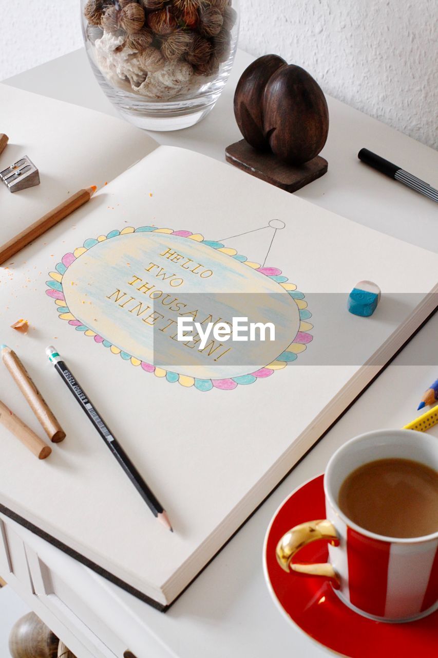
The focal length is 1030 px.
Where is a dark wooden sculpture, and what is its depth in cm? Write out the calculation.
Location: (279, 124)
Edges: (270, 54), (290, 192)
Size in the image = sqrt((290 - 270)**2 + (192 - 54)**2) = 139 px
True size ~ 12.3 cm
Depth = focal length * true size / size in the image = 1030 * 12.3 / 139 = 91.1 cm
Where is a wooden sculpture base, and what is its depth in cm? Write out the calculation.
Location: (273, 167)
Edges: (225, 154), (318, 178)
Size in the image = sqrt((318 - 225)**2 + (178 - 154)**2) = 96 px
True size ~ 8.7 cm
Depth = focal length * true size / size in the image = 1030 * 8.7 / 96 = 93.3 cm
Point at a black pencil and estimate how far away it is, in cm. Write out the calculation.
Location: (108, 437)
Edges: (48, 348), (171, 531)
Size in the image = sqrt((171 - 48)**2 + (531 - 348)**2) = 220 px
True size ~ 14.6 cm
Depth = focal length * true size / size in the image = 1030 * 14.6 / 220 = 68.4 cm
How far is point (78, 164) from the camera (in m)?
0.93
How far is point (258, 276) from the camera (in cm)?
79.8
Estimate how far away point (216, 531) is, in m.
0.64
